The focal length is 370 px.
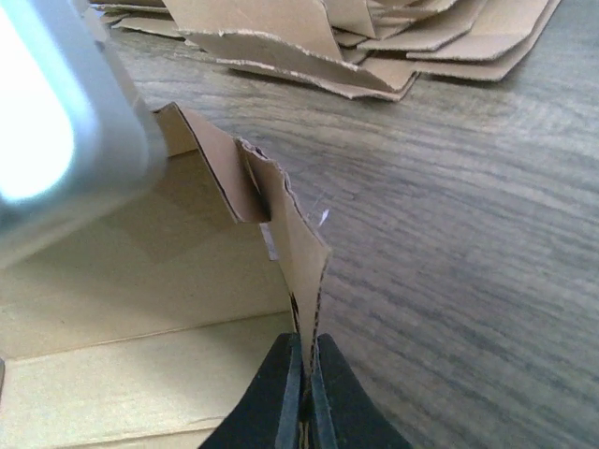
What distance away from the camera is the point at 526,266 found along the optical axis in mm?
170

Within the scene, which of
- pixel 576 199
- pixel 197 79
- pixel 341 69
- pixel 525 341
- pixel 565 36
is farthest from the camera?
pixel 197 79

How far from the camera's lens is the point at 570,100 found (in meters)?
0.210

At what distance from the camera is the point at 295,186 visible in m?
0.241

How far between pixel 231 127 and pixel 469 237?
19.8 cm

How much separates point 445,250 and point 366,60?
0.165 meters

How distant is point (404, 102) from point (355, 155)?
0.178 ft

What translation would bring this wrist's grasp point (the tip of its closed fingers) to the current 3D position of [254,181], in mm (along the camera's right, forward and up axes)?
(-18, 40, 50)

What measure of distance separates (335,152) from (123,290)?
6.02 inches

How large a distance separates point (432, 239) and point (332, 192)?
6.8cm

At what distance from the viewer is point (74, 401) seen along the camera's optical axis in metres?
0.187

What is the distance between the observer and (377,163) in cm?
23.0

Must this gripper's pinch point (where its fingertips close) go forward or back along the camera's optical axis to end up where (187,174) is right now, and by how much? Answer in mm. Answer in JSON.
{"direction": "forward", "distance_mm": 53}

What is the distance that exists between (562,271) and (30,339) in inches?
10.61

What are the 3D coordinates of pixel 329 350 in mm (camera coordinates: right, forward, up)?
(7, 81, -28)

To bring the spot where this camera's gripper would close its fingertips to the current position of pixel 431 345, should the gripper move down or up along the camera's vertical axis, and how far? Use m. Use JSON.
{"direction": "down", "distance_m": 0.021}

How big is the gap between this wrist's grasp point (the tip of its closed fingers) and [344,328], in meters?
0.091

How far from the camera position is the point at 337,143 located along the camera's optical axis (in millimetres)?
250

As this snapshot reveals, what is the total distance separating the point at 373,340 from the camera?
175 millimetres

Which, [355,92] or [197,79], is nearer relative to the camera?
[355,92]

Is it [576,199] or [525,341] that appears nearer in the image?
[525,341]

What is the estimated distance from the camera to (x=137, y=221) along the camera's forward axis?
0.166 meters

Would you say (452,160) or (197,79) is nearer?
(452,160)

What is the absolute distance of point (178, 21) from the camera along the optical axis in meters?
0.324

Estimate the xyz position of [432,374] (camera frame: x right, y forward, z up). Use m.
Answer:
(0.059, 0.159, -0.066)

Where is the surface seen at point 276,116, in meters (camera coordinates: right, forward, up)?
(-0.017, 0.285, 0.084)

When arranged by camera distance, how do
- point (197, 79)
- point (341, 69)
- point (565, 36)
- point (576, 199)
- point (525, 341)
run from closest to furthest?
point (525, 341), point (576, 199), point (341, 69), point (565, 36), point (197, 79)
